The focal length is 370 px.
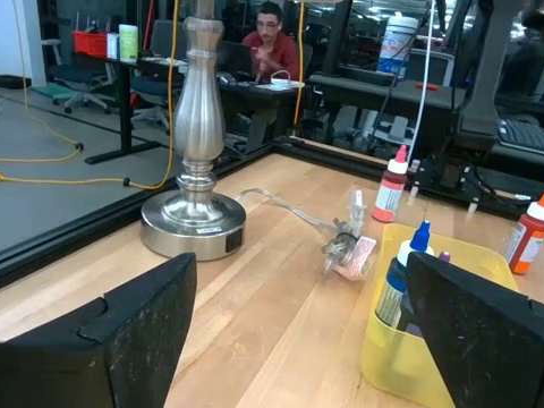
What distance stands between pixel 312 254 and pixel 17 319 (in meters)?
0.30

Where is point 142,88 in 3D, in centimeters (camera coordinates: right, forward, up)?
(-95.0, 268.2, 84.3)

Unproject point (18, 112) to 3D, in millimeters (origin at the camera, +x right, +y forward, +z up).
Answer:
(-2152, 3087, 776)

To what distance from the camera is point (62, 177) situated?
7.059 feet

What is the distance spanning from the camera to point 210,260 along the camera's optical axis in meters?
0.41

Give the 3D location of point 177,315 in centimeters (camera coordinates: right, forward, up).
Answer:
(-2.3, 9.0, -2.7)

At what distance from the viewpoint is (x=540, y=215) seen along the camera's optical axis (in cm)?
44.8

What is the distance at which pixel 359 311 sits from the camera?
1.210 feet

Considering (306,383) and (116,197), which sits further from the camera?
(116,197)

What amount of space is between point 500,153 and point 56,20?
392.4 cm

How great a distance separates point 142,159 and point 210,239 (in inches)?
93.82

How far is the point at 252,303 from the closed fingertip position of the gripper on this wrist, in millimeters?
259

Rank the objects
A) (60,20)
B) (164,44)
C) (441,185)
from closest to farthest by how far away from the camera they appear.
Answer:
(441,185), (164,44), (60,20)

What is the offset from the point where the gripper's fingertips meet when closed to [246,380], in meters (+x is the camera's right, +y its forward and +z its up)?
(-0.029, 0.165, -0.113)

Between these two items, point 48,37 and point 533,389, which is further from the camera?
point 48,37

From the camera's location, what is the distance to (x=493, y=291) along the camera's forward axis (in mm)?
78

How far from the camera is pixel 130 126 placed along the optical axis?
250.2cm

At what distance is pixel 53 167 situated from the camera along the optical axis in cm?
224.8

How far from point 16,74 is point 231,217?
13.475ft

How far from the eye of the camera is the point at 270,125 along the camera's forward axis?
1.36 m

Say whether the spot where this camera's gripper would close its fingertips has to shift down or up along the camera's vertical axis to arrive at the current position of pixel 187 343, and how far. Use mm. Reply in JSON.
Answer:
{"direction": "down", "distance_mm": 94}

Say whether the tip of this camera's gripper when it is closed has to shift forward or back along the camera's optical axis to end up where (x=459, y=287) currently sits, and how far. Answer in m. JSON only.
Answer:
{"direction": "back", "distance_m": 0.028}

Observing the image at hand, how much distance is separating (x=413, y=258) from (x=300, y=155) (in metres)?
0.72

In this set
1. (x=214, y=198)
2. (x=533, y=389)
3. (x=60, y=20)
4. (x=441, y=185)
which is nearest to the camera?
(x=533, y=389)

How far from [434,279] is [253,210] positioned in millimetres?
460

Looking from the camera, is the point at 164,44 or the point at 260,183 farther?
the point at 164,44

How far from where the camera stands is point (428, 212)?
2.107 ft
